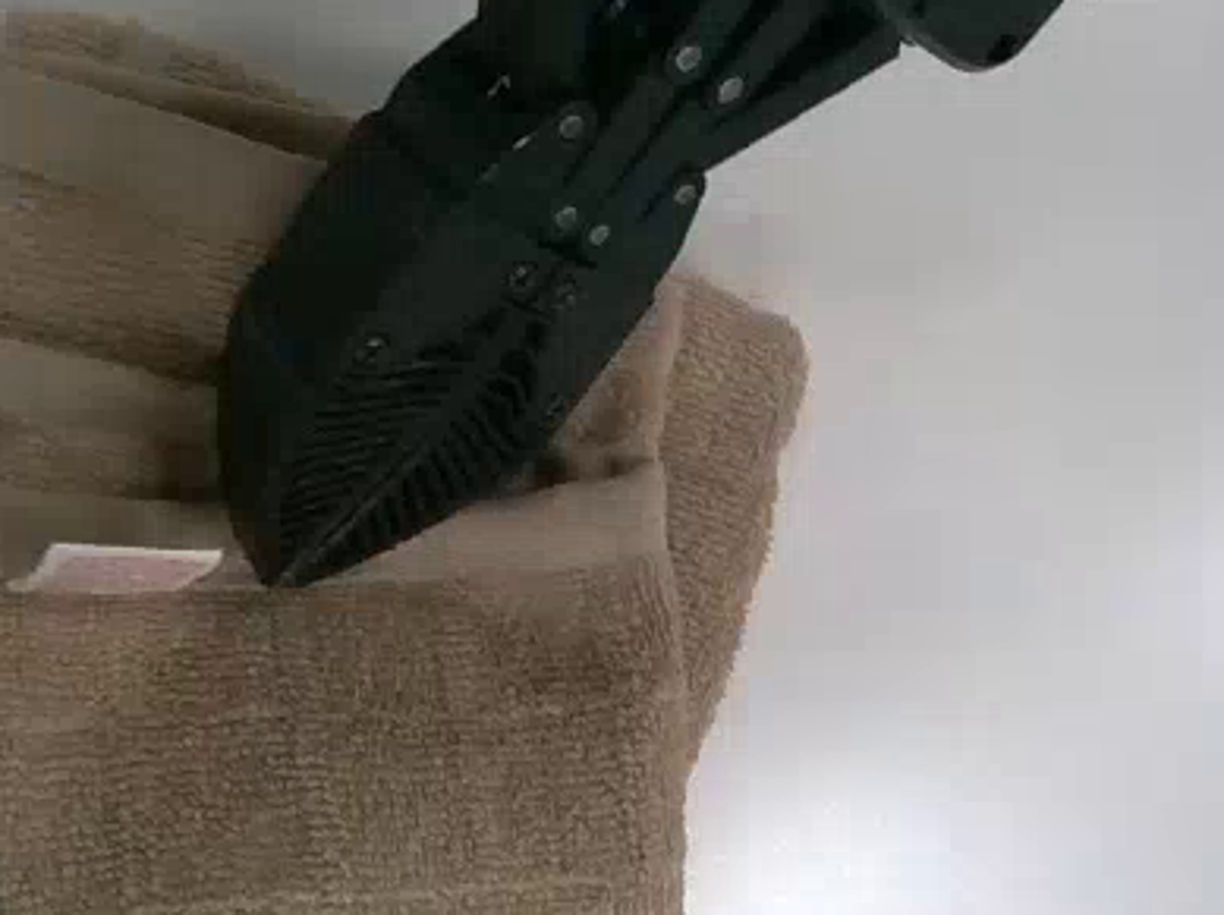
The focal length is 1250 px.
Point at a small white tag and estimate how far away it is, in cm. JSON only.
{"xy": [73, 567], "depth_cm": 22.7}
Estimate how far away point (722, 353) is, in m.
0.281
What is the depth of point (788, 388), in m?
0.287
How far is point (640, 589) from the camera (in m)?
0.266
